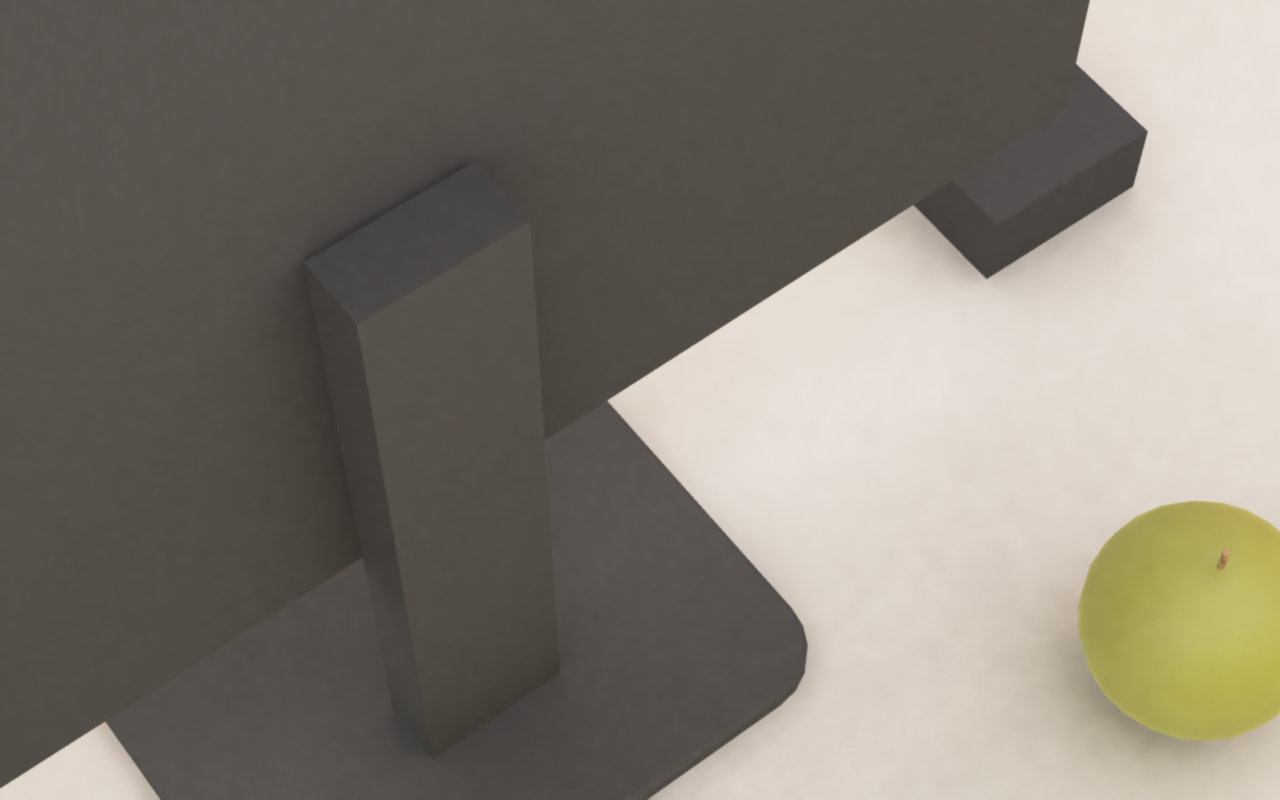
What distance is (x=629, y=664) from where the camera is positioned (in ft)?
2.950

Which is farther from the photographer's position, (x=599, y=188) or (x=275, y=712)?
(x=275, y=712)

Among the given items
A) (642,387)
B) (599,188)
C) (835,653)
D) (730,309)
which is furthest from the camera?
(642,387)

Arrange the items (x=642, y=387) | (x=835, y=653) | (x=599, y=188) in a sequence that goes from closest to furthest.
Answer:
(x=599, y=188) < (x=835, y=653) < (x=642, y=387)

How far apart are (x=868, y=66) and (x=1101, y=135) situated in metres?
0.234

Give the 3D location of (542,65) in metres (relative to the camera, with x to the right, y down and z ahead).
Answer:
(-0.026, -0.089, 0.671)

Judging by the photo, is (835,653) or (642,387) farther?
(642,387)

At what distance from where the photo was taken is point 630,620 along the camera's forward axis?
90.9 cm

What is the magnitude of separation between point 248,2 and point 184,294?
3.71 inches

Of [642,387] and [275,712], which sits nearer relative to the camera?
[275,712]

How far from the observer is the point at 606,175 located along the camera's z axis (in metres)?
0.731

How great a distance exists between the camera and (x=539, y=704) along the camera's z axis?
891 millimetres

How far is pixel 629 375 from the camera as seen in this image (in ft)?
2.722

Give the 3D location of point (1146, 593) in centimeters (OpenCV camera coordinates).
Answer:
(16.9, 6.5, 84.6)

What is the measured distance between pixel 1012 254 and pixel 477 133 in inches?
14.78

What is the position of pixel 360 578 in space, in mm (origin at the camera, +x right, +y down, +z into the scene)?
(-101, 65, 918)

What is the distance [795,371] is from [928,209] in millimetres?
91

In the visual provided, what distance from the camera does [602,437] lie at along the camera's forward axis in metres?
0.950

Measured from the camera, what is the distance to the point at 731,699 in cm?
89.2

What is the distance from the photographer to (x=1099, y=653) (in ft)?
2.828

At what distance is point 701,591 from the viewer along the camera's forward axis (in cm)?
91.5

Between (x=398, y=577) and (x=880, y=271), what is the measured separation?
306 mm

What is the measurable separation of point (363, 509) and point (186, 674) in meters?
0.171
